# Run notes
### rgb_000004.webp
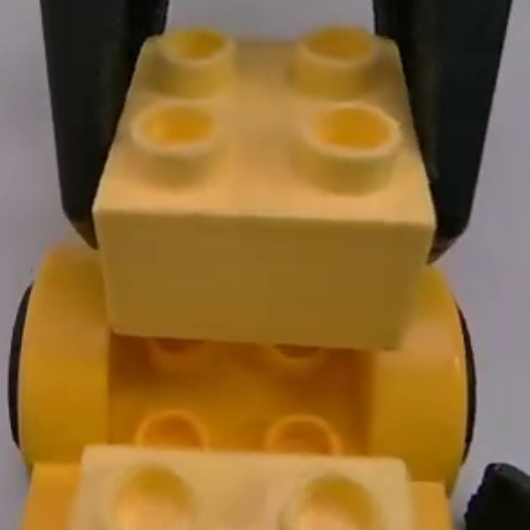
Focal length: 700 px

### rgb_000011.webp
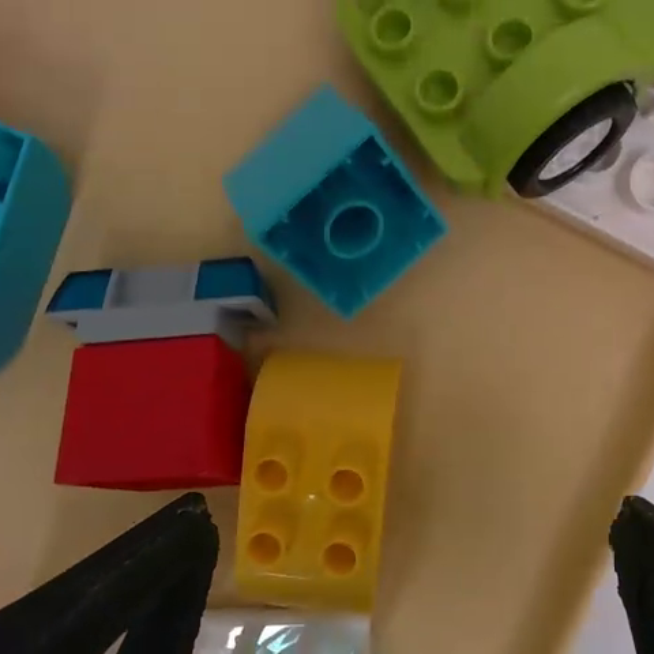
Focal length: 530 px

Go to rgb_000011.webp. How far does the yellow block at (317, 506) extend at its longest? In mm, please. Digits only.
57
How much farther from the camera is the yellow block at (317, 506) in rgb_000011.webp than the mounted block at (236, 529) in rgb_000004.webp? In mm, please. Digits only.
50
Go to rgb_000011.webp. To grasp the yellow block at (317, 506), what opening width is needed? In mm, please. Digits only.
31
